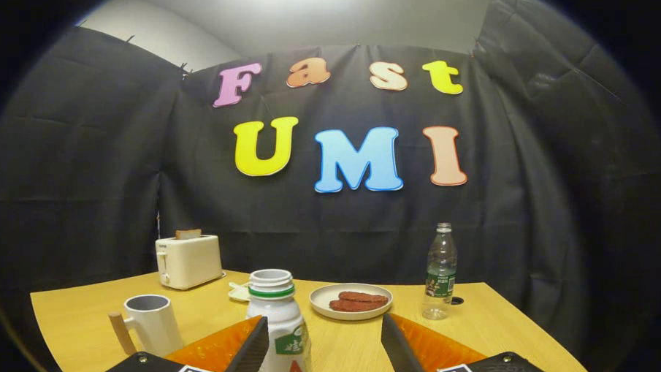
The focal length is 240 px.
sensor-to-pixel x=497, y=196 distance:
806 mm.
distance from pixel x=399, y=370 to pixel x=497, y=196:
971 mm.
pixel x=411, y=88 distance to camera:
1022 mm.
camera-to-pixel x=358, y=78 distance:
1085 mm.
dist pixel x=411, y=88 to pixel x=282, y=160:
729 mm.
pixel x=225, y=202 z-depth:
1078 mm.
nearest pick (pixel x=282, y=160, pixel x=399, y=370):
Pixel x=399, y=370.
